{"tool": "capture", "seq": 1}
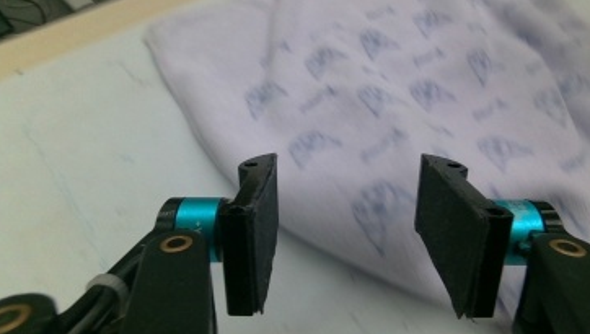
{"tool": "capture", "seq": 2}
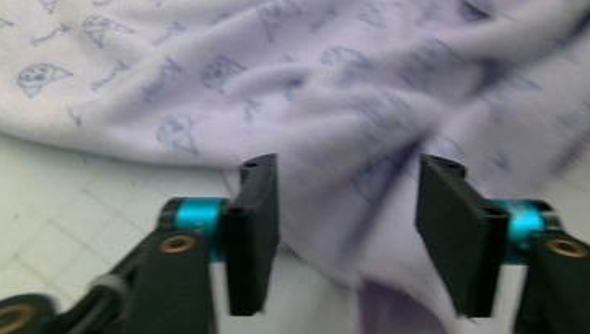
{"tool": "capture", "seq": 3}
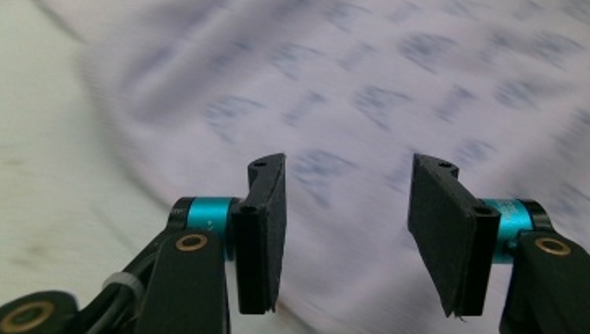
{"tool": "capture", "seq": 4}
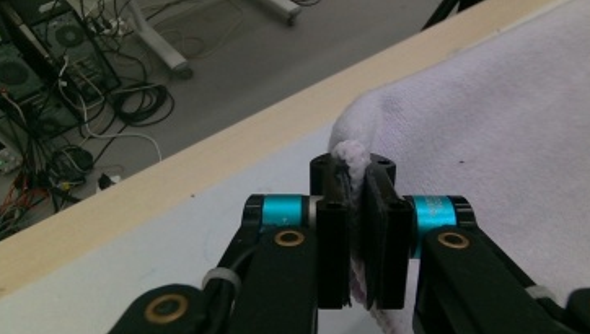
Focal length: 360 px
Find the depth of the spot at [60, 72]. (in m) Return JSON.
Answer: {"estimate_m": 1.30}
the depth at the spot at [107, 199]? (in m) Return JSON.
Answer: {"estimate_m": 0.34}
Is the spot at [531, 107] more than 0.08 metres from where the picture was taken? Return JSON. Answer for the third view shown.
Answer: {"estimate": true}
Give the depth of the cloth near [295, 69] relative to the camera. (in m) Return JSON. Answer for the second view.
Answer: {"estimate_m": 0.22}
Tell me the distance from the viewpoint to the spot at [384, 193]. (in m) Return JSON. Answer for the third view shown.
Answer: {"estimate_m": 0.16}
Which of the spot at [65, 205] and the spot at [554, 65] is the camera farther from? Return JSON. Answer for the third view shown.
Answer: {"estimate": "spot at [554, 65]"}
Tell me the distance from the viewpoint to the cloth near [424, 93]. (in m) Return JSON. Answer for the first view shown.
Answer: {"estimate_m": 0.24}
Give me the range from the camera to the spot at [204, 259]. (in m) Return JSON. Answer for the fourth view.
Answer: {"estimate_m": 0.28}
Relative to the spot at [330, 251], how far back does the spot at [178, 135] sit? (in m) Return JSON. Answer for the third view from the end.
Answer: {"estimate_m": 0.03}
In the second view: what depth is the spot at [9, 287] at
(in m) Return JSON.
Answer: {"estimate_m": 0.16}
